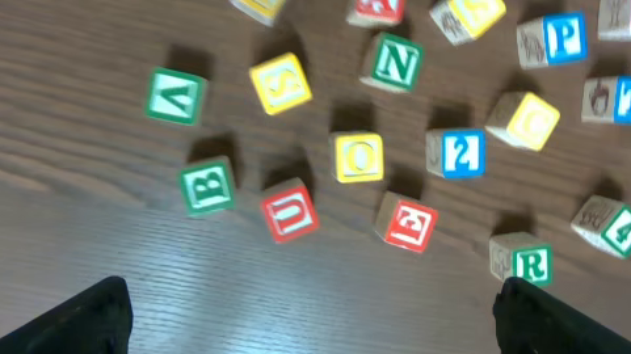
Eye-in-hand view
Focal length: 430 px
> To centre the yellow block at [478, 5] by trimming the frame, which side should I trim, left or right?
Left.
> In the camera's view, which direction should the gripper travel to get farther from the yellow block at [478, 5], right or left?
Left.
